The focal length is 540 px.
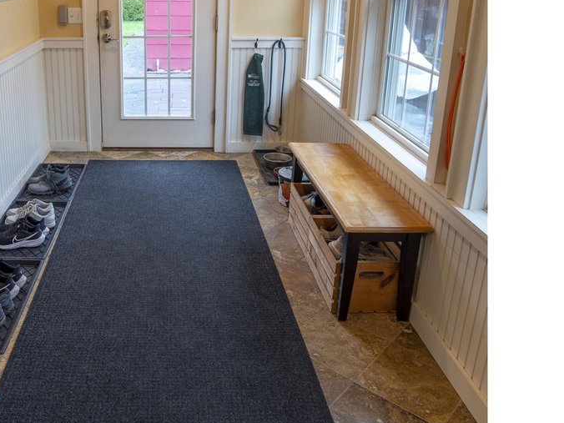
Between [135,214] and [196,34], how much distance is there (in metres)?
1.52

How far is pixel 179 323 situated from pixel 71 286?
54 cm

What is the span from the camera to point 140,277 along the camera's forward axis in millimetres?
2459

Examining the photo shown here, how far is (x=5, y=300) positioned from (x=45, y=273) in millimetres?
283

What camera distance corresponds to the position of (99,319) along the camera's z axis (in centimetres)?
215

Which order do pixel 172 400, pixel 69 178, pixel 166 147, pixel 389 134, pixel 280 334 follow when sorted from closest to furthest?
1. pixel 172 400
2. pixel 280 334
3. pixel 389 134
4. pixel 69 178
5. pixel 166 147

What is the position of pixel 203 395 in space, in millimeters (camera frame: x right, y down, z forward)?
(-275, 595, 1890)

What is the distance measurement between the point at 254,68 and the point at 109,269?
207 centimetres

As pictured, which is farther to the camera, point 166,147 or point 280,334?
point 166,147

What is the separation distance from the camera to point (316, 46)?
12.7 feet

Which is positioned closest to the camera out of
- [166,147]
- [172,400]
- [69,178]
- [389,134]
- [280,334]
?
[172,400]

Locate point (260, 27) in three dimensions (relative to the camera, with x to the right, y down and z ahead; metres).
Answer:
(-0.16, -1.34, 3.88)

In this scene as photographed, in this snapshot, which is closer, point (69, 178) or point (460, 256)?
point (460, 256)

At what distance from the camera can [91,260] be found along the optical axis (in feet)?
8.31

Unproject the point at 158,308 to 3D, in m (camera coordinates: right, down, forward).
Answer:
(-0.52, 0.40, 2.27)

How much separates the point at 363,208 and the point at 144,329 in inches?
38.5

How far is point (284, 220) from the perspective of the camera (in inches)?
126

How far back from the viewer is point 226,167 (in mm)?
3878

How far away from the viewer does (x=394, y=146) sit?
260 centimetres

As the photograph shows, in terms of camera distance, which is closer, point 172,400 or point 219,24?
point 172,400

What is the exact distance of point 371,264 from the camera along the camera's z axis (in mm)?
2334

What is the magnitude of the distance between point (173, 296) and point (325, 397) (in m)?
0.74

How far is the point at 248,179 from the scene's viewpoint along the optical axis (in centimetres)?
370
